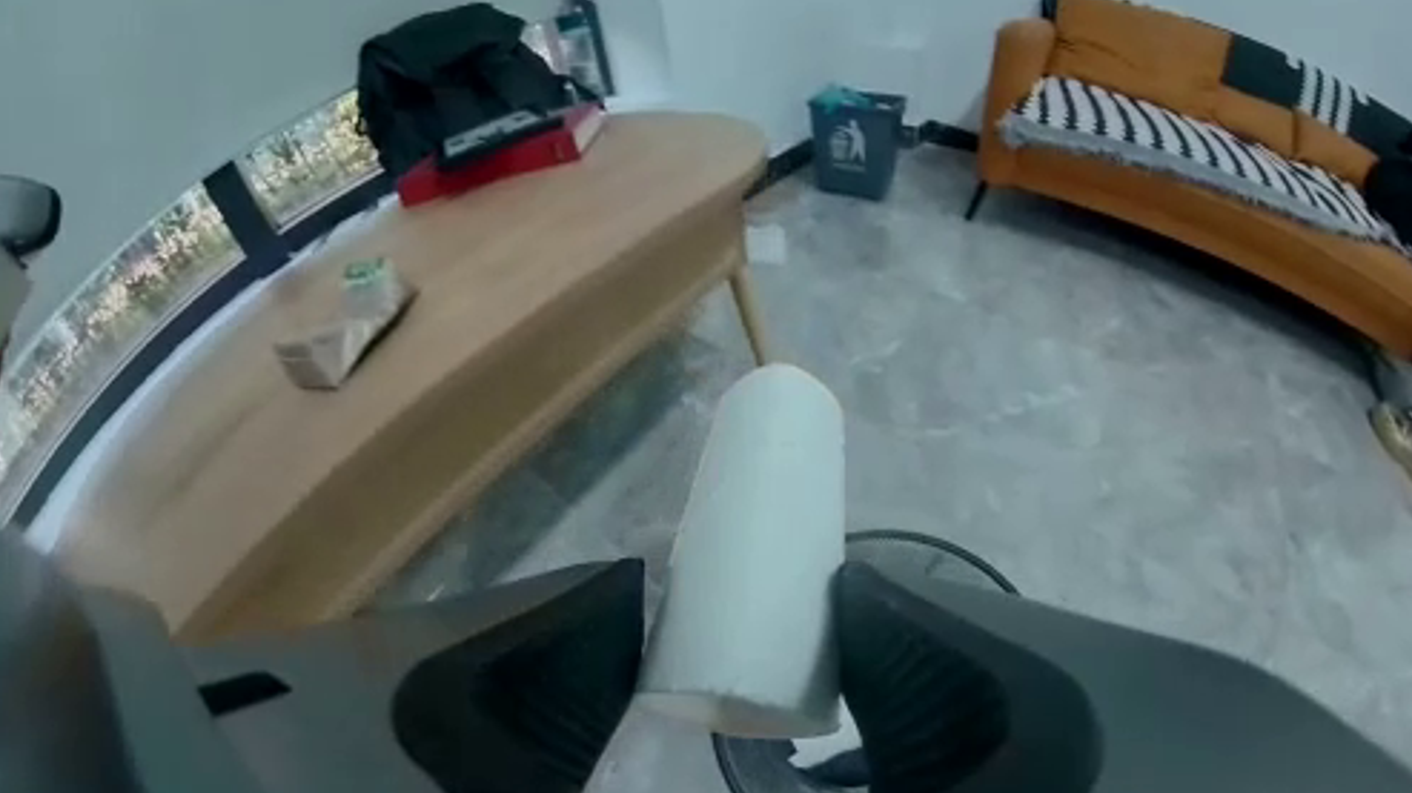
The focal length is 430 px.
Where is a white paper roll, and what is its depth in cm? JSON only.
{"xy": [737, 654], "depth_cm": 7.9}
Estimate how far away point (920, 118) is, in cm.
148.8
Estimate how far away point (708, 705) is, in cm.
7.7
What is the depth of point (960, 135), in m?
1.454
